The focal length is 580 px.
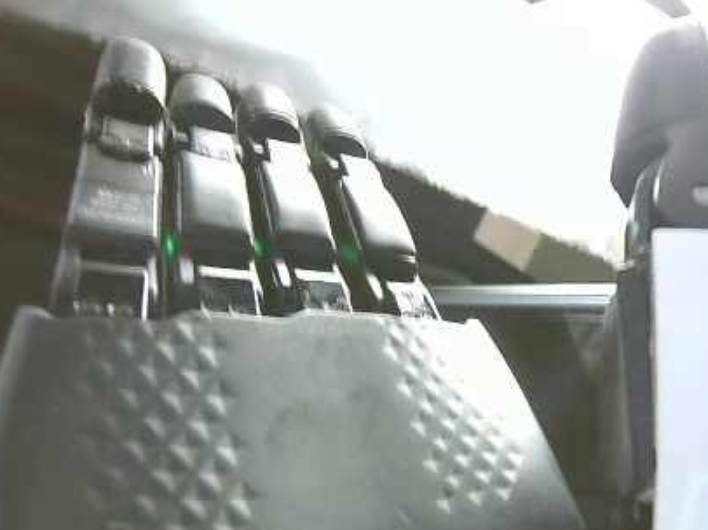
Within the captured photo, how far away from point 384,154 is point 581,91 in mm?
189

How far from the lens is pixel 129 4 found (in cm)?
41.0

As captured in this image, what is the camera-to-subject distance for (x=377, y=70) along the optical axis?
48.1cm

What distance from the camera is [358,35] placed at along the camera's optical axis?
18.23 inches

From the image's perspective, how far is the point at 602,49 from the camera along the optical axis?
49.4cm

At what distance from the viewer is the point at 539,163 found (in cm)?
54.5

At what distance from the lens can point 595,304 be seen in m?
0.508

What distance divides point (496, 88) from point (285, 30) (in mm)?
183

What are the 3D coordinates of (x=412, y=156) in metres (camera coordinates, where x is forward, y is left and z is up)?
(0.527, -0.053, 0.098)

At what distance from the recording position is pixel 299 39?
0.456m

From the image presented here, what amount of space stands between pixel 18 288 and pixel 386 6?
431mm

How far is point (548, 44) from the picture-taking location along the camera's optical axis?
1.600ft

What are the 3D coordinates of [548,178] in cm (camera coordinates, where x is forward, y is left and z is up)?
(55.5, -19.1, 8.5)

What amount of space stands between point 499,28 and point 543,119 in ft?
0.307

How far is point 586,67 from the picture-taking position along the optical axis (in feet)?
1.644

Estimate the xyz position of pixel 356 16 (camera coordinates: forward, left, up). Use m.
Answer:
(0.454, -0.003, 0.189)
